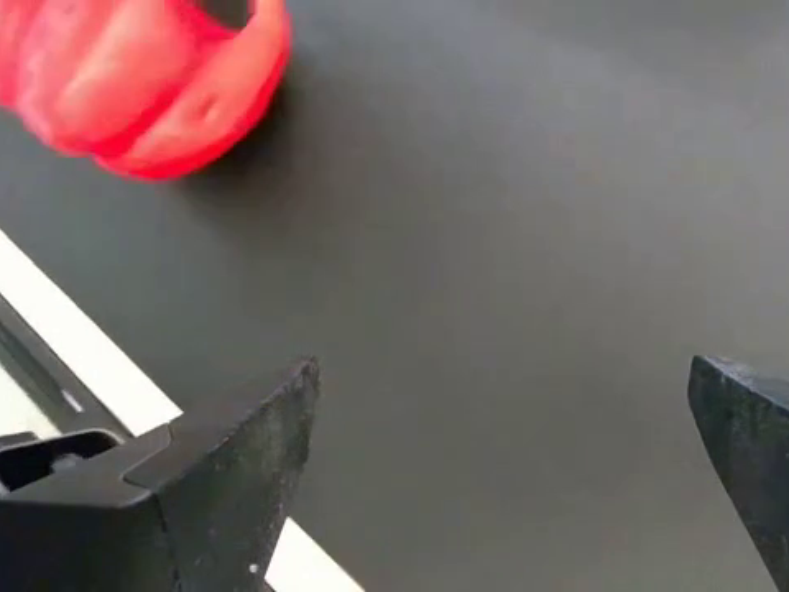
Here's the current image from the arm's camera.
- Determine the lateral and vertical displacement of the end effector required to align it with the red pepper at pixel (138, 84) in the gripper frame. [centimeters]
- left 10.5 cm, up 6.0 cm
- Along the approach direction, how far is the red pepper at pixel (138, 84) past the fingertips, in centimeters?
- 6.8 cm
